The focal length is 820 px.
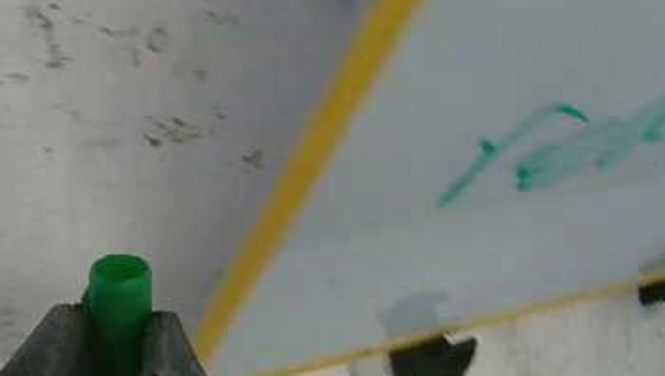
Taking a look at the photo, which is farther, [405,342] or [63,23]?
[405,342]

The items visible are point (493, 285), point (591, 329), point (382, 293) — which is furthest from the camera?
point (591, 329)

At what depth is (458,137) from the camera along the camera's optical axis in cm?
19.8

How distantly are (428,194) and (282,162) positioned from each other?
0.348ft

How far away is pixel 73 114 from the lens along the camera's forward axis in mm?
265

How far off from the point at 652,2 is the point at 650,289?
0.839 feet

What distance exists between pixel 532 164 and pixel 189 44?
12.7cm

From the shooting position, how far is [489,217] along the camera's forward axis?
24.7cm

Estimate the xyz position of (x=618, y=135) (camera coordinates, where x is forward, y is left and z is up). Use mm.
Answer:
(240, -73, 13)

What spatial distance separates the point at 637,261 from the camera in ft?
1.160

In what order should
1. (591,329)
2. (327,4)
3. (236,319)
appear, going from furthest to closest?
1. (591,329)
2. (327,4)
3. (236,319)

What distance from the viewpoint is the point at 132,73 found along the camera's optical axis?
278 millimetres

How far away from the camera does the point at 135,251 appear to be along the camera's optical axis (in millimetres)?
276

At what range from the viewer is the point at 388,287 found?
258 millimetres

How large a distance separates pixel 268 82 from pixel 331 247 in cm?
11.2

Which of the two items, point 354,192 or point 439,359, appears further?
point 439,359

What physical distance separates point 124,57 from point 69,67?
20 millimetres

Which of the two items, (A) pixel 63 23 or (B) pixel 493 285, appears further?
(B) pixel 493 285

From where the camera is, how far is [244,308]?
0.726 ft

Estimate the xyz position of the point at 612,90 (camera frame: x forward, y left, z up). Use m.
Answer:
(0.214, -0.064, 0.023)

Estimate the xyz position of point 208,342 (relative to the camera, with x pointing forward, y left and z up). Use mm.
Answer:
(235, 36, -45)

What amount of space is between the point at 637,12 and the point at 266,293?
0.348 feet

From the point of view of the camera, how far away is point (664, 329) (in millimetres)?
435
